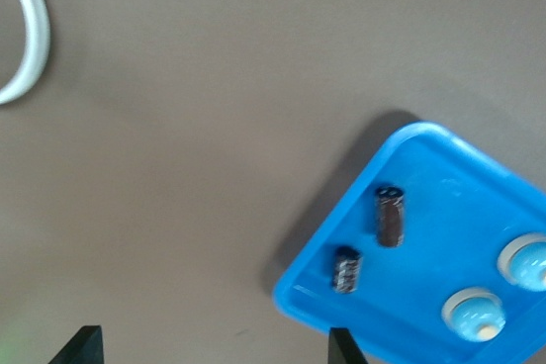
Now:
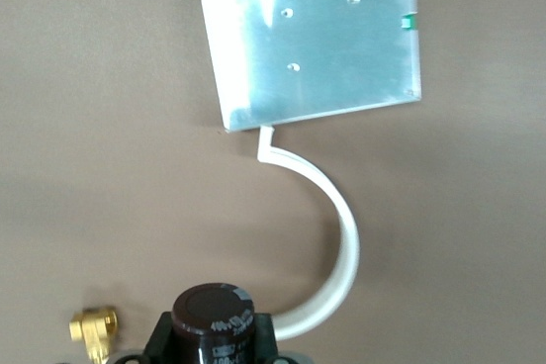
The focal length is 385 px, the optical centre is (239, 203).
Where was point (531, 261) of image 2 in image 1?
[194, 113]
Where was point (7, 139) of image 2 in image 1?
out of view
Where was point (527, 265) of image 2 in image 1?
[191, 115]
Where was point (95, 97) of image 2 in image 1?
out of view
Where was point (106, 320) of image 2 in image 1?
out of view
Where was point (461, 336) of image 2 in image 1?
[133, 164]
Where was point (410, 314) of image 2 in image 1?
[94, 130]
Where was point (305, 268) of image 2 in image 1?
[5, 57]
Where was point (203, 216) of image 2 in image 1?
out of view
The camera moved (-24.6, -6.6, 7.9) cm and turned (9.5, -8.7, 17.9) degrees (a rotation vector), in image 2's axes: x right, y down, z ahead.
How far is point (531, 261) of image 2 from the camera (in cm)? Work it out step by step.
Same point in image 1: (194, 113)
Lens distortion: small
With the camera's turn undone = (194, 113) rotated by (-9.5, 8.7, -17.9) degrees = (237, 187)
Shift in x = 237 - 531 = -294 px
Pixels from centre = 237 - 239 = -2 px
Depth = (focal length * move right - pixels from centre * move ahead) / shift = (385 * (-24.6) - (-2) * 7.9) / (-294) = (-9471 - (-15.8)) / (-294) = -9455.2 / (-294) = 32.2 cm
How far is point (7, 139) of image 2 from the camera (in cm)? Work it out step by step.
Same point in image 1: out of view, so can't triangulate
Estimated depth: about 31.3 cm
